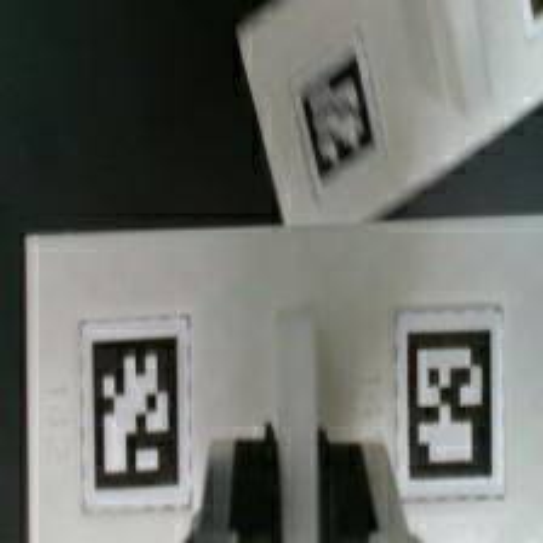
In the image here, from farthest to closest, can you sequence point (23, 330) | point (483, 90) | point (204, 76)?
point (23, 330)
point (204, 76)
point (483, 90)

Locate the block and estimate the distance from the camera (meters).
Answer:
(364, 110), 0.132 meters

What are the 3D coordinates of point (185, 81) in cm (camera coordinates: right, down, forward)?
(-3.4, -4.0, 14.7)

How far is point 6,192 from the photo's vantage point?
158 mm

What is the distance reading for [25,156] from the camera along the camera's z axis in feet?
0.51

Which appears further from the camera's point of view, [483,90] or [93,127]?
[93,127]

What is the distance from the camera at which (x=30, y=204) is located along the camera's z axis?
6.24 inches

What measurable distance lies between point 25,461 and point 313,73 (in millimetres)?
163

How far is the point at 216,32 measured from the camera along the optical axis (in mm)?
144

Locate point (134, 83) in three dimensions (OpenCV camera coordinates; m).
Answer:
(-0.054, -0.040, 0.148)

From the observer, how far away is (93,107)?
151mm

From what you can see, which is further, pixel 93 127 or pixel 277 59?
pixel 93 127

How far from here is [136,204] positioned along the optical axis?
15.5cm

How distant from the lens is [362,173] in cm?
13.6

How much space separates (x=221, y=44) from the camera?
144mm

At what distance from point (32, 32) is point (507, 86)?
0.17 metres

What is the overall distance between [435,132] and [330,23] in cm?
4.2
